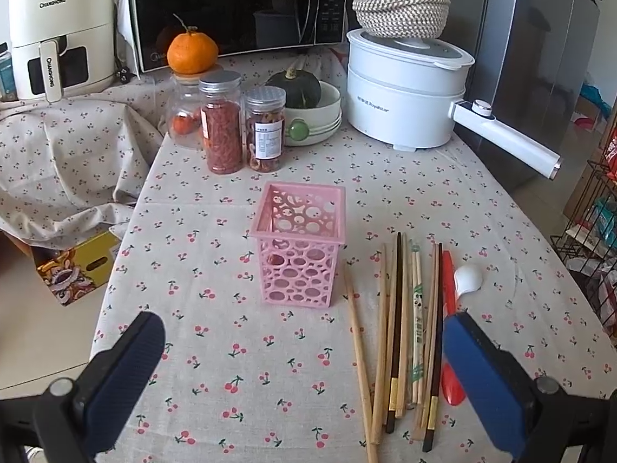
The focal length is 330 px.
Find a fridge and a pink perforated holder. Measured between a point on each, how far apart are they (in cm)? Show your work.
Fridge: at (505, 8), depth ≈ 46.7 cm
Pink perforated holder: at (312, 216), depth ≈ 33.2 cm
Difference in the image plane ≈ 57.1 cm
Depth difference = 46.7 − 33.2 = 13.5 cm
Total distance = √(difference in the image plane² + depth difference²) = √(57.1² + 13.5²) = 58.7 cm
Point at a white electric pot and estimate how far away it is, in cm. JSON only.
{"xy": [405, 87], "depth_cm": 47.9}
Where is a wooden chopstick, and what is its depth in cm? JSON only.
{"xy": [351, 305], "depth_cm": 32.8}
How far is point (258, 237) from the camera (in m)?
0.26
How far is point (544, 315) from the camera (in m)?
0.31
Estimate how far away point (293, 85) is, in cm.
51.6
